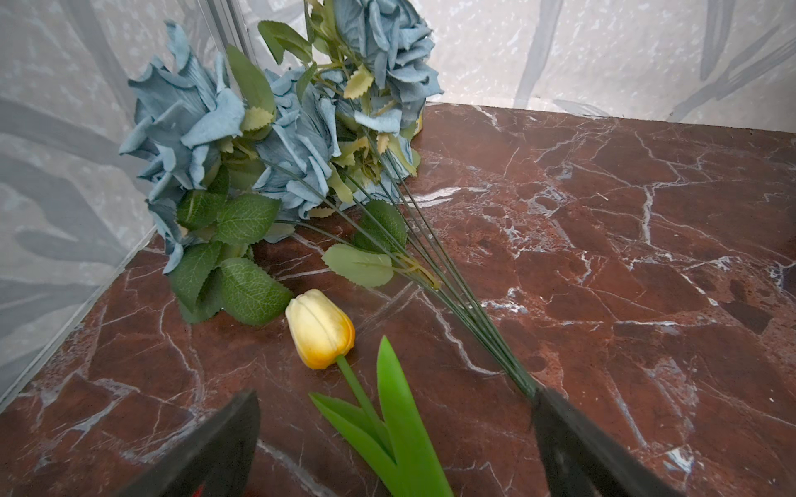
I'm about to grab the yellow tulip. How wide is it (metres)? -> 0.031
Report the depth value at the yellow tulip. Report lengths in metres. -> 0.153
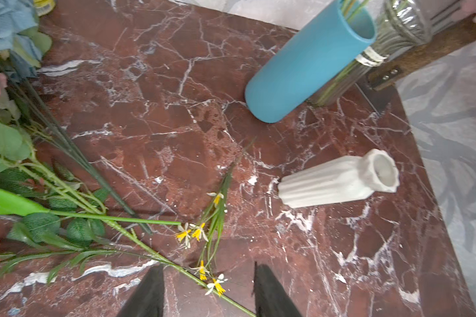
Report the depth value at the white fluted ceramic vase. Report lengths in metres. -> 0.309
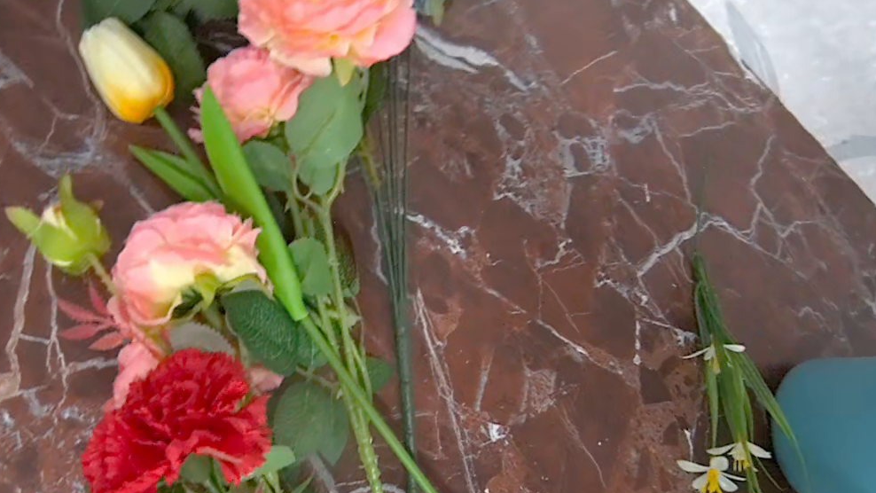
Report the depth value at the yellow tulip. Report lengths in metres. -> 0.277
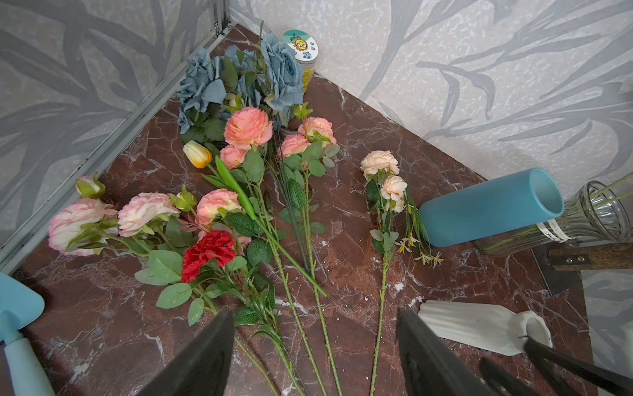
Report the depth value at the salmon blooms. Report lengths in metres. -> 0.317
